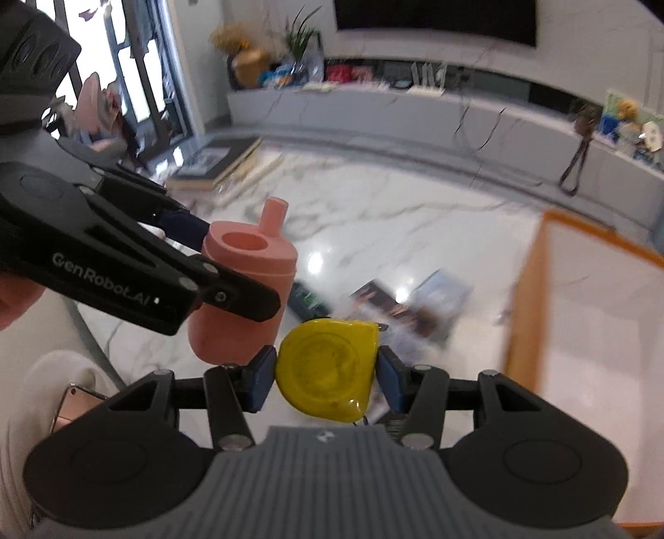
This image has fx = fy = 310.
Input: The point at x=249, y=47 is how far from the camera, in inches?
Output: 73.3 in
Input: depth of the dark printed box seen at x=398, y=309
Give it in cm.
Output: 31.4 cm
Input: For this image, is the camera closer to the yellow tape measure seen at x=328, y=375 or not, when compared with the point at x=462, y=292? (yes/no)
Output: yes
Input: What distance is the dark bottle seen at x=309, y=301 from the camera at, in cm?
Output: 32.2 cm
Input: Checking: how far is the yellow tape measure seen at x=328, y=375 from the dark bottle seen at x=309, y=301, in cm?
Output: 19.1 cm
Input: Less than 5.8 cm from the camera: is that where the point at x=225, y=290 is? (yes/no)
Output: no
